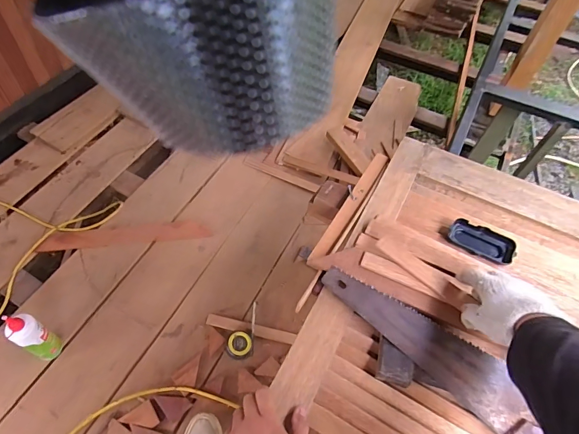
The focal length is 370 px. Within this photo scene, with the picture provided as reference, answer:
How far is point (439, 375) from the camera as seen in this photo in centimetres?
55.5

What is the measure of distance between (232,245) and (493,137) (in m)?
0.950

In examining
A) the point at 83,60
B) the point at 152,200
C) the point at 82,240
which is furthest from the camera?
the point at 83,60

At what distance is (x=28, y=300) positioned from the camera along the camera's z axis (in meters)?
1.034

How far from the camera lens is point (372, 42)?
6.532ft

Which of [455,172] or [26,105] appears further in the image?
[26,105]

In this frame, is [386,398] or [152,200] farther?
[152,200]

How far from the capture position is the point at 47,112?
1.497m

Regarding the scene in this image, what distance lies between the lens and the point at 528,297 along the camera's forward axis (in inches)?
19.57

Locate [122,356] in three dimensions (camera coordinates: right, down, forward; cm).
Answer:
(-45.6, 38.1, 97.8)

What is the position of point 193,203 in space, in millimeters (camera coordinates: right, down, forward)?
(-346, -50, 1311)

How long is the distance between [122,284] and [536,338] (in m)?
1.025

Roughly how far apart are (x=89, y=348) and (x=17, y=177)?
737mm

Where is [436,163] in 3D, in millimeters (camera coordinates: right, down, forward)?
(308, -115, 823)

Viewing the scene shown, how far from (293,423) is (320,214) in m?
0.411

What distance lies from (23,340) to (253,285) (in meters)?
0.607

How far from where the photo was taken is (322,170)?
1.432 m

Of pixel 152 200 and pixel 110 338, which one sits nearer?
pixel 110 338

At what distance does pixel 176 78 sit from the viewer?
1.568 metres

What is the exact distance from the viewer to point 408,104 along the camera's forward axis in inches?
67.17

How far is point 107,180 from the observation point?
52.48 inches

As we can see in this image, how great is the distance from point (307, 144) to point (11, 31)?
3.823ft

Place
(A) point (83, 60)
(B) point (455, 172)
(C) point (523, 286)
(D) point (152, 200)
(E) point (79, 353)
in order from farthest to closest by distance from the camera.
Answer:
(A) point (83, 60), (D) point (152, 200), (E) point (79, 353), (B) point (455, 172), (C) point (523, 286)
